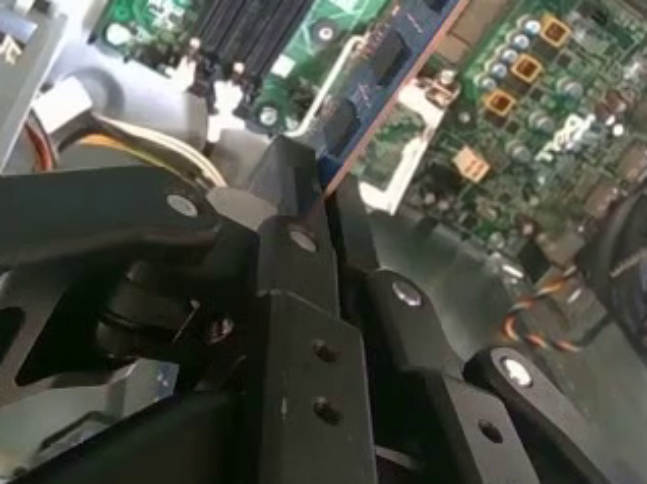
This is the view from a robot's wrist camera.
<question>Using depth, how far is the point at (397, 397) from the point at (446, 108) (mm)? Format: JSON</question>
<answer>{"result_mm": 264}</answer>
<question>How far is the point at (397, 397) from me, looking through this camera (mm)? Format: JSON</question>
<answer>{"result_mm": 101}</answer>
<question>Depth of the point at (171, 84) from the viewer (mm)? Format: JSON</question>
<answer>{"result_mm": 342}</answer>
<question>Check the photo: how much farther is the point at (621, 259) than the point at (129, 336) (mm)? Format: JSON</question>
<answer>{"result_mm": 220}</answer>
